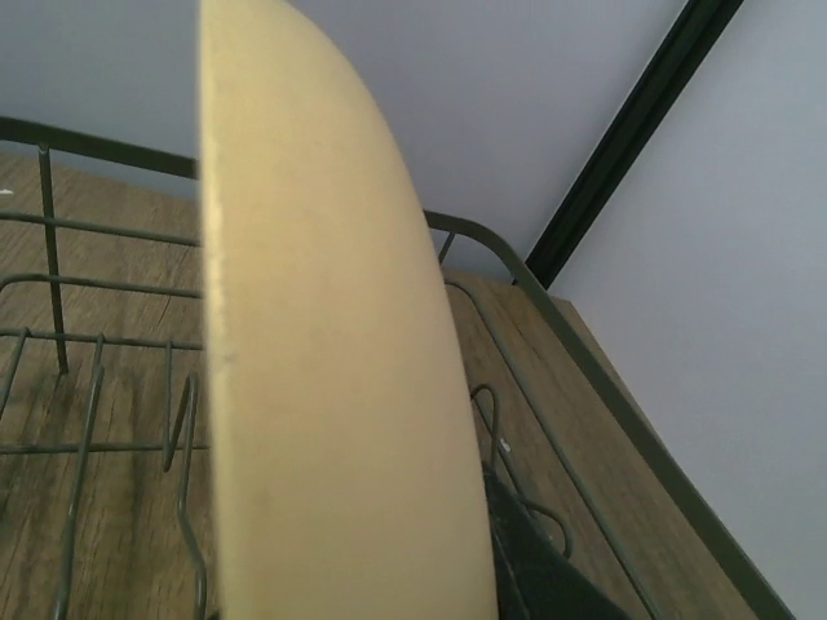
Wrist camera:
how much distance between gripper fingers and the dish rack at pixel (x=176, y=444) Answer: 7.3 inches.
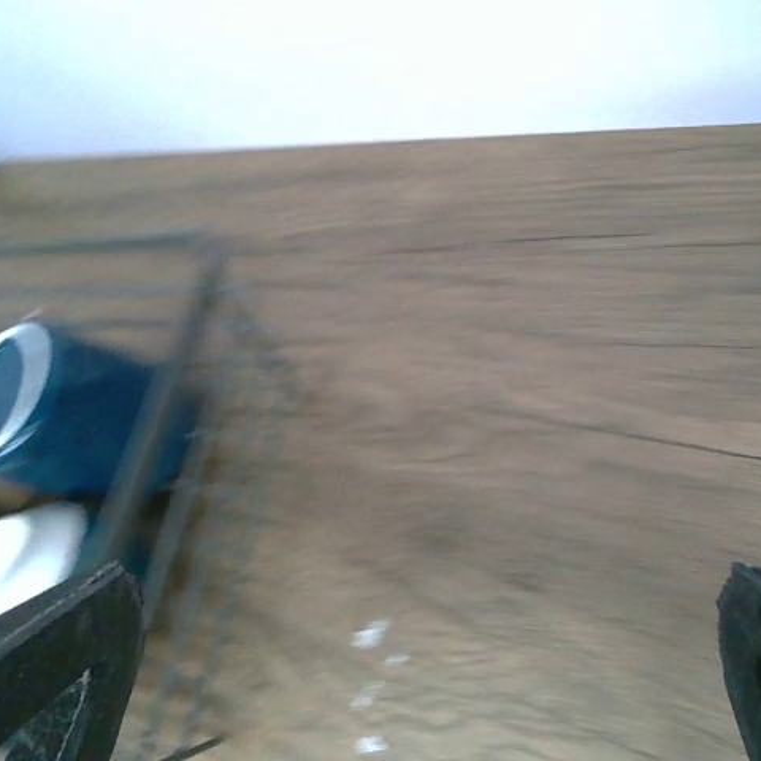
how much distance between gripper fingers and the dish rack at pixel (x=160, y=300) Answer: 16.3 inches.
